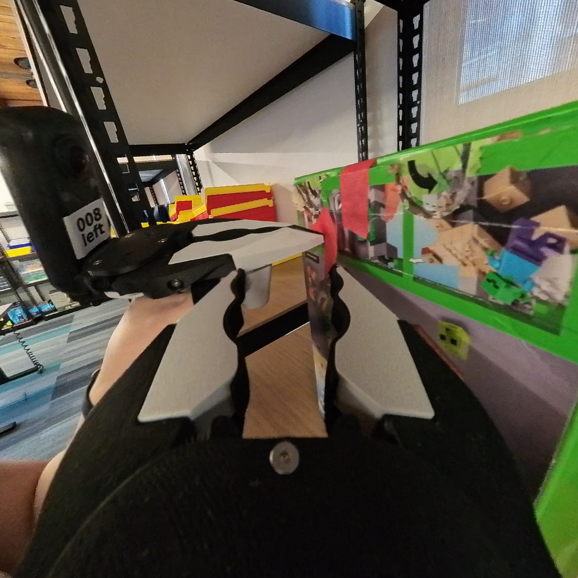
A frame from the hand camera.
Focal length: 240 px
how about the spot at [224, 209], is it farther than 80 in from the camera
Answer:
no
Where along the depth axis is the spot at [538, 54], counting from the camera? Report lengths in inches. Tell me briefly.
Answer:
In camera coordinates, the spot at [538, 54] has a depth of 15.1 in.
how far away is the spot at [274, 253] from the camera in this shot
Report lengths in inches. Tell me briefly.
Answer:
From the lens, the spot at [274, 253] is about 6.2 in away.
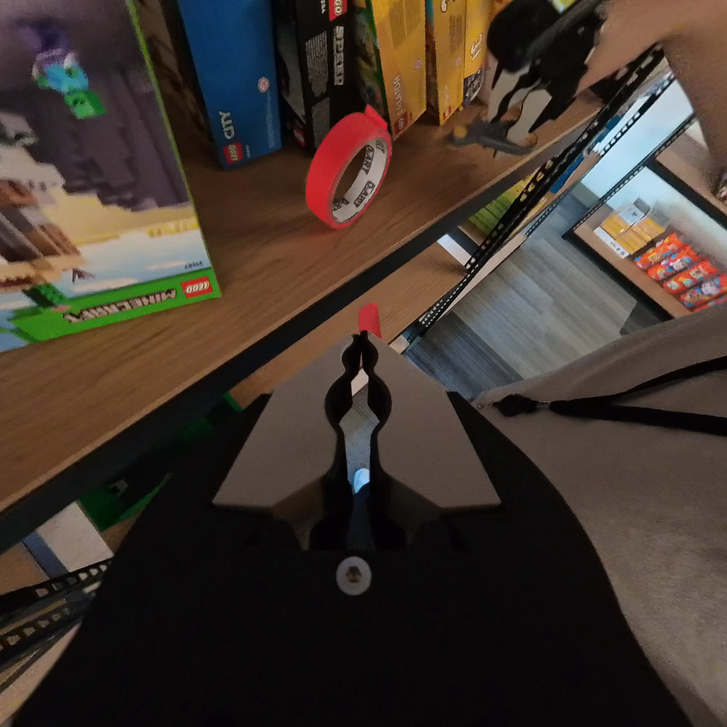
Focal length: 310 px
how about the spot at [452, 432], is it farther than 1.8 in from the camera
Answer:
yes
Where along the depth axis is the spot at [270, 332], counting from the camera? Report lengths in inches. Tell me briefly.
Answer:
In camera coordinates, the spot at [270, 332] has a depth of 10.6 in.
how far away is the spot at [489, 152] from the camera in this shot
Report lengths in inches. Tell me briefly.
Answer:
From the lens, the spot at [489, 152] is about 17.9 in away.
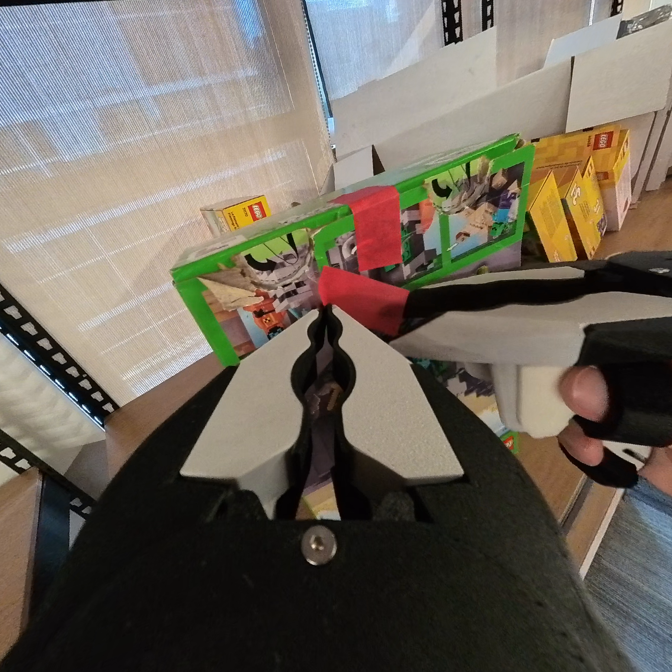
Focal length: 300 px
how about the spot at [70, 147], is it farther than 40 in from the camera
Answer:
no
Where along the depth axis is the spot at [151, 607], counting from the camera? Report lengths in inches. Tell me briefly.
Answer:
In camera coordinates, the spot at [151, 607] has a depth of 1.7 in.
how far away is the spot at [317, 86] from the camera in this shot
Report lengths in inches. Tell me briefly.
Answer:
From the lens, the spot at [317, 86] is about 25.7 in away.
